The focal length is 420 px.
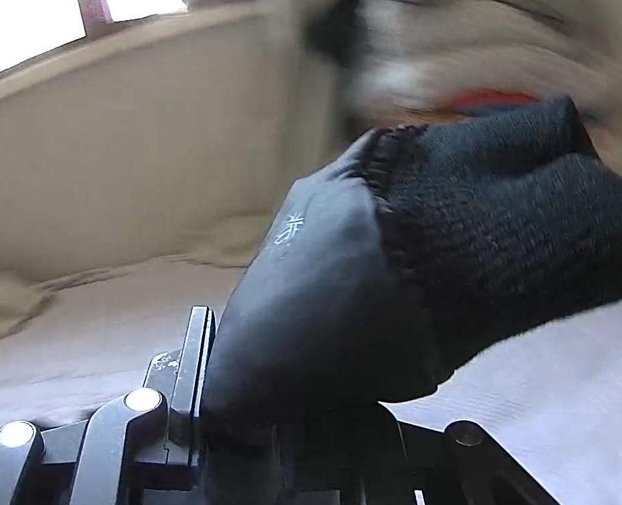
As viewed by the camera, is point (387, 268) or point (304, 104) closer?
point (387, 268)

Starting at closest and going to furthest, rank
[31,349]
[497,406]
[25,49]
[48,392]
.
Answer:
[497,406] < [48,392] < [31,349] < [25,49]

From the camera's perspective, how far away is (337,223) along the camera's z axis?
0.256 ft

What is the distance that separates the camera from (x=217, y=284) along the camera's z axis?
774 millimetres

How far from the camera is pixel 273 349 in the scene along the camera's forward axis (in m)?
0.076

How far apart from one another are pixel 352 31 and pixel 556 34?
0.382m

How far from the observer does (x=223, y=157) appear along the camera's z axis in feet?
2.981

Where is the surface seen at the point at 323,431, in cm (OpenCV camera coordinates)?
(0.4, 3.7, 8.0)

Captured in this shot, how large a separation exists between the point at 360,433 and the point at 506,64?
25.91 inches

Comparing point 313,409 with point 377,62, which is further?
point 377,62

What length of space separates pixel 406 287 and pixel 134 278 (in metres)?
0.891

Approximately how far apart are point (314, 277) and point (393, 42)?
1.893 feet

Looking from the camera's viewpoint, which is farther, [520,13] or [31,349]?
[31,349]

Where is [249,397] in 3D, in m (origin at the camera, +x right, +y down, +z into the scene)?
(-0.011, 0.028, 0.077)

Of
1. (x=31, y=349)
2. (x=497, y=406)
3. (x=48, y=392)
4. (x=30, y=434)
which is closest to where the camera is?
(x=30, y=434)

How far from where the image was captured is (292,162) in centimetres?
78.1

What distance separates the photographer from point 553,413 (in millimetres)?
350

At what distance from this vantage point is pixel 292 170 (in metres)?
0.775

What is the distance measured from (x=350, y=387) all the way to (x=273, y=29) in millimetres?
773

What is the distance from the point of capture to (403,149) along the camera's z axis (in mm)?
87

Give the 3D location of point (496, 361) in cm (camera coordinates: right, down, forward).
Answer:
(22.0, 12.8, 44.2)

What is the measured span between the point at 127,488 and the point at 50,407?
1.933 feet

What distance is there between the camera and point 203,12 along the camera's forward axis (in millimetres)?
760
